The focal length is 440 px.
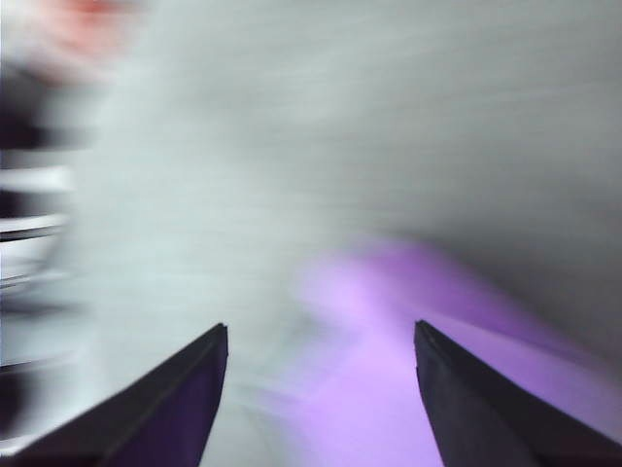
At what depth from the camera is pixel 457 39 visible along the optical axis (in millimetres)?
238

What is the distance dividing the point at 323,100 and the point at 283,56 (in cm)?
6.9

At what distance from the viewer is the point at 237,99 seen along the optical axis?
36.3 centimetres

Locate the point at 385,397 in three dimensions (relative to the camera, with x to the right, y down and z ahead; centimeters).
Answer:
(3.0, 7.6, 20.2)

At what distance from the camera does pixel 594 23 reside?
19.3 centimetres

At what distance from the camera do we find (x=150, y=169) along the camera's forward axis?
43.1cm

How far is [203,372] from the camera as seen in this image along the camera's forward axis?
3.99 inches

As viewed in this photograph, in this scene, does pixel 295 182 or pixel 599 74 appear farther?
pixel 295 182

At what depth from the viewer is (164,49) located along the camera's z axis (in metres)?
0.484

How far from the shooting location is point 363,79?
27.6 centimetres

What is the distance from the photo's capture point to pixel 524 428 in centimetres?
7.4

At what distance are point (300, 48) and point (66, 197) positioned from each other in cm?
39.1

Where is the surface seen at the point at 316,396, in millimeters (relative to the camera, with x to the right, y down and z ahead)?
(-2, 83, 223)

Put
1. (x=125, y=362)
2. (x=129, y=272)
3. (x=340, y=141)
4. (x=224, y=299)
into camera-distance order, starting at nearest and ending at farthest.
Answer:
1. (x=340, y=141)
2. (x=224, y=299)
3. (x=125, y=362)
4. (x=129, y=272)

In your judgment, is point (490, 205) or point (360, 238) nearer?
point (490, 205)

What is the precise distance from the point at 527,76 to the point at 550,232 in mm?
77

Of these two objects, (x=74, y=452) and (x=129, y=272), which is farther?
(x=129, y=272)

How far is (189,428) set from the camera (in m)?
0.095

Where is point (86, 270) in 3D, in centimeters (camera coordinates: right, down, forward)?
(-24.4, 4.1, 46.3)

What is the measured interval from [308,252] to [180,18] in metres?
0.344

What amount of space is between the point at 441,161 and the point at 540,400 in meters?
0.159

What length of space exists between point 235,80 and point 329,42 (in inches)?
4.04

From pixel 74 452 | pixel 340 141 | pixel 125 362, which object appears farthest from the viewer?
pixel 125 362
